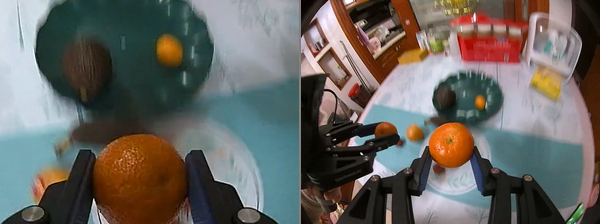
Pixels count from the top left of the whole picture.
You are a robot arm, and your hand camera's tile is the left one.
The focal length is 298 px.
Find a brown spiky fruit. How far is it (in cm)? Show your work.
Pixel: (87, 64)
Edge pixels: (73, 40), (102, 92)
Apparent span = √((102 - 73)² + (92 - 40)²) = 60 px
Actual span ≈ 7.1 cm
Distance = focal length · actual span / apparent span = 298 · 7.1 / 60 = 35.3 cm
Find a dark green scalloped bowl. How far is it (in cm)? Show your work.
Pixel: (189, 28)
Edge pixels: (36, 33), (212, 63)
Apparent span = √((212 - 36)² + (63 - 33)²) = 179 px
Actual span ≈ 24.3 cm
Distance = focal length · actual span / apparent span = 298 · 24.3 / 179 = 40.5 cm
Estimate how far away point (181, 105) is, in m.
0.38
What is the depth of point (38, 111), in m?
0.36
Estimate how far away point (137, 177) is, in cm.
9.6
